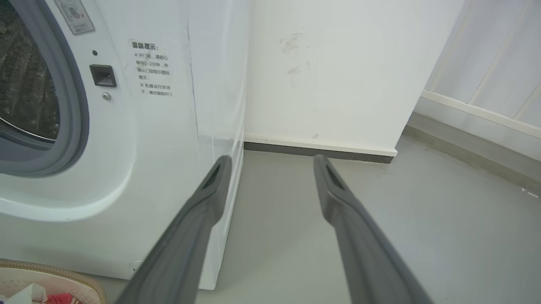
[request] Say the depth of the machine at pixel [160, 147].
[reply] 0.244 m
[request] Give me the range from the camera to the surface at [433, 35].
[reply] 0.706 m
[request] Do you think the surface at [401, 20] or the surface at [397, 163] is closer to the camera?
[reply] The surface at [401, 20]
[request] What's the camera depth reading for the surface at [331, 248]?
[reply] 0.607 m
[request] Depth to the surface at [117, 256], please.
[reply] 0.392 m
[request] Taking depth into account, what's the distance between the surface at [401, 20] and the surface at [433, 35]?
[reply] 0.133 m
[request] Give me the range from the camera to the surface at [318, 120].
[reply] 0.890 m
